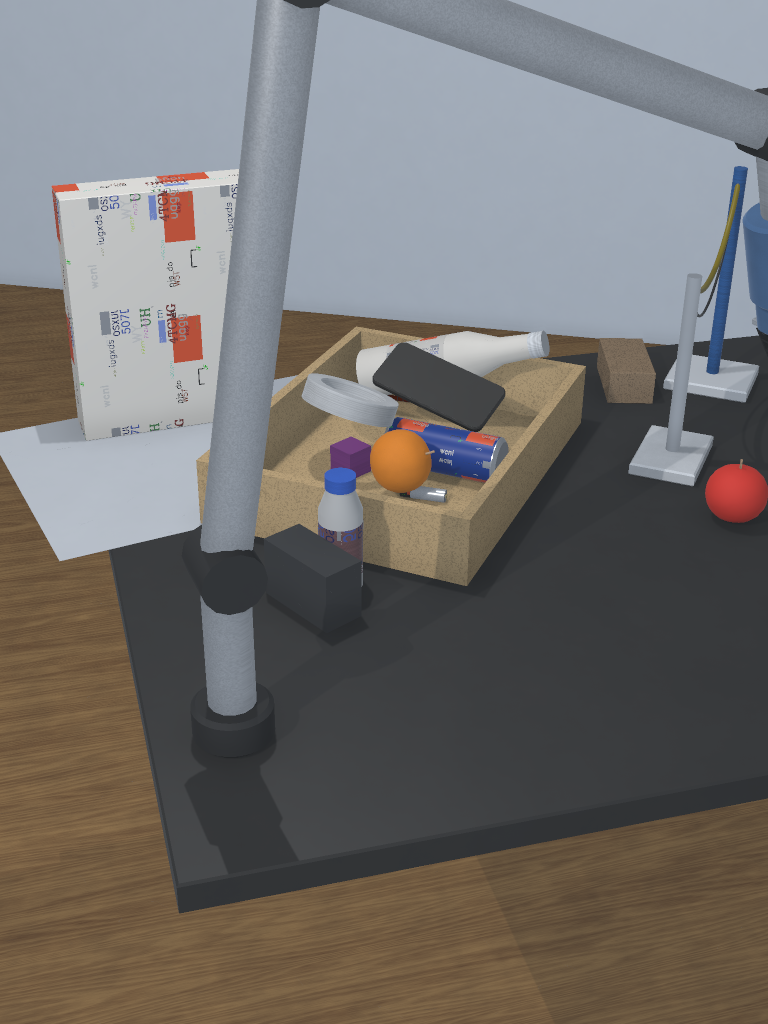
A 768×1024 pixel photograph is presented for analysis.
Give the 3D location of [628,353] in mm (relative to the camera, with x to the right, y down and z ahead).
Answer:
(312, -202, 1734)

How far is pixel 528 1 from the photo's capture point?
11.562ft

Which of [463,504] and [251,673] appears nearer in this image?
[251,673]

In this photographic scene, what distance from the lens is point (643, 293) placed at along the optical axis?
3836mm

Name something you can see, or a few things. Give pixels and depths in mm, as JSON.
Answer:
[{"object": "battery", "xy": [427, 494], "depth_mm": 1467}, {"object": "box", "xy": [626, 370], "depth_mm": 1687}]

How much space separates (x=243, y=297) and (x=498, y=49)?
242 mm

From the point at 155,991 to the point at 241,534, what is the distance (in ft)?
3.592

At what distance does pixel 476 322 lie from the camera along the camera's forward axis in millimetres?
3989

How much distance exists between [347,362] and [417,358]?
0.475ft

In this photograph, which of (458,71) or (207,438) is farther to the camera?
(458,71)

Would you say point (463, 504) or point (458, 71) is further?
point (458, 71)

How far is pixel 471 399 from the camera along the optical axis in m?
1.532

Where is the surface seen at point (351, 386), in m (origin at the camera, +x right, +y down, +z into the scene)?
(-0.037, -0.143, 1.542)

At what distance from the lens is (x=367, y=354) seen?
64.95 inches

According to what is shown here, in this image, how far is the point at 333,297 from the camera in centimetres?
405.0

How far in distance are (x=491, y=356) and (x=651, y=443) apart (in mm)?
212

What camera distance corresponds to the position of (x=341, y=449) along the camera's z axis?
150.8 centimetres

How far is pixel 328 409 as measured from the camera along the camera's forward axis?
1462 mm
